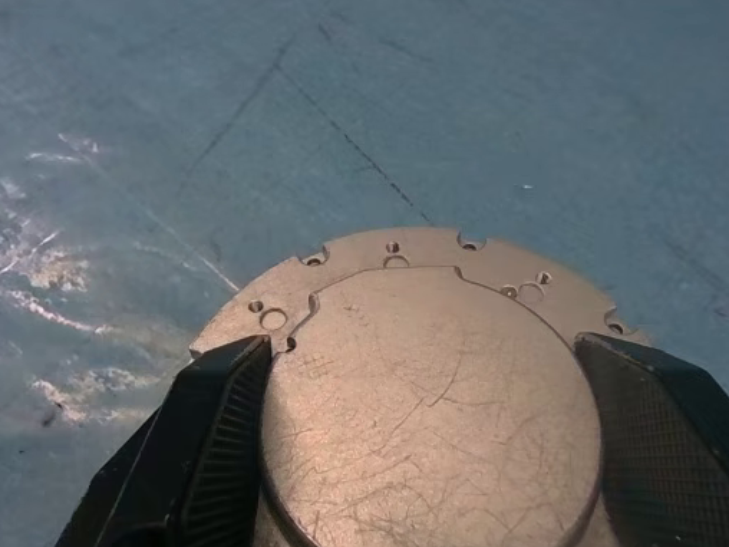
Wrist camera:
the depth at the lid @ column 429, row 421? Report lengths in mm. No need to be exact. About 89mm.
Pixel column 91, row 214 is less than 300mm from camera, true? Yes.
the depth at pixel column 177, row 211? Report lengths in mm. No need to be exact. About 175mm.
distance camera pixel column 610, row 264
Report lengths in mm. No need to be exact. About 167mm.
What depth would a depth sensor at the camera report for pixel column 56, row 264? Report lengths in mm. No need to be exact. About 163mm.
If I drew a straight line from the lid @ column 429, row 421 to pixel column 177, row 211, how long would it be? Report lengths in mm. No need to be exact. About 118mm.
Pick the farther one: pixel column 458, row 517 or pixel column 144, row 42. Pixel column 144, row 42.
